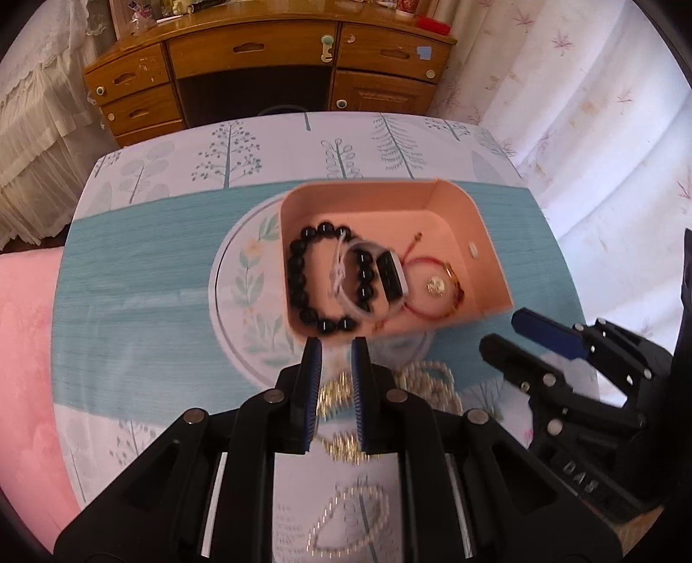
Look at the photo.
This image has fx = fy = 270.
How far from the camera would you say the spot at pixel (171, 400) is? Round it. 17 cm.
Can you tell how far the spot at pixel (267, 169) is from the camera? Round it. 27 cm.
Compare the spot at pixel (267, 110) with the spot at pixel (538, 149): which one is closer to the camera? The spot at pixel (538, 149).
how much further is the spot at pixel (358, 321) than the spot at pixel (552, 382) from the cam
Round it. 12 cm.
Kindly provide the distance between the spot at pixel (267, 110) and the spot at pixel (552, 382). Round it. 95 cm.
